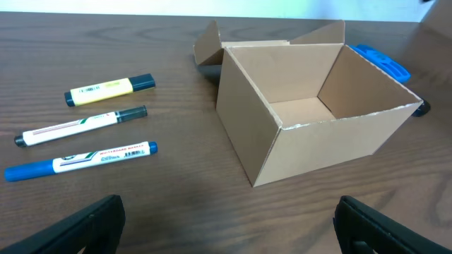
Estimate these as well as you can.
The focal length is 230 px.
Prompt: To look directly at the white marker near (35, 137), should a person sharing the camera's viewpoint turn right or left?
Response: left

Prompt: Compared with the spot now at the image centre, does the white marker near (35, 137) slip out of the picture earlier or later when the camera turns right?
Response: earlier

